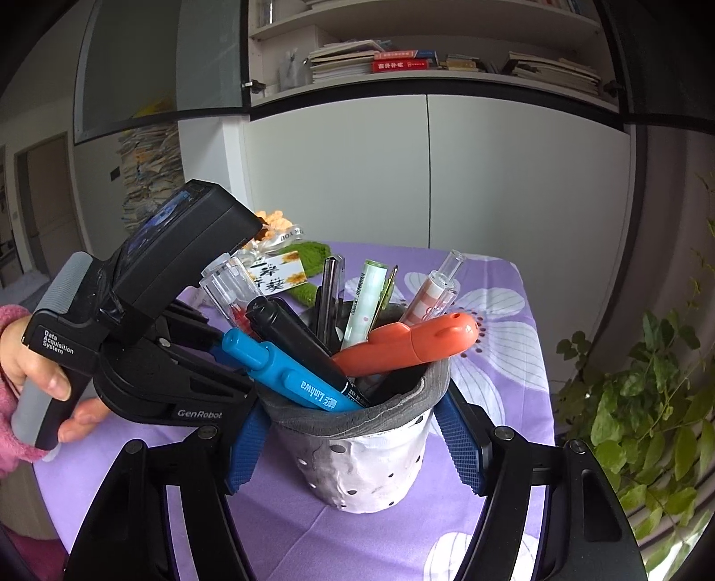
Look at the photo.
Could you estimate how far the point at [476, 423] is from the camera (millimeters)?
77
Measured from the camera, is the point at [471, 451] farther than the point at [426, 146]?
No
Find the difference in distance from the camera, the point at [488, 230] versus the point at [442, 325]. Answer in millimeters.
497
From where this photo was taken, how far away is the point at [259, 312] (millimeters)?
69
